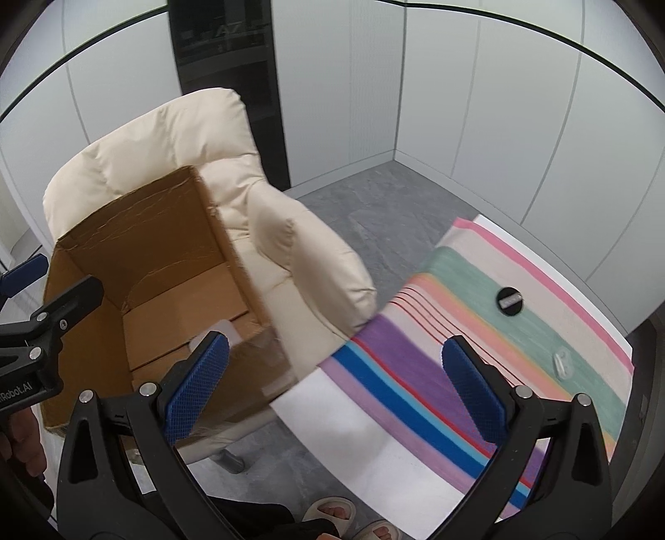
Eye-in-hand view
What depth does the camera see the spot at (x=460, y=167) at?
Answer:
Somewhere near 46.7 in.
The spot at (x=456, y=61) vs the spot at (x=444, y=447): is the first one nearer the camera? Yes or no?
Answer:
no
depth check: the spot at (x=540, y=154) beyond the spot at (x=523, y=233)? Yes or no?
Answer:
no
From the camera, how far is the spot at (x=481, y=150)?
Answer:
The camera is 40.3 in from the spot at (x=481, y=150).
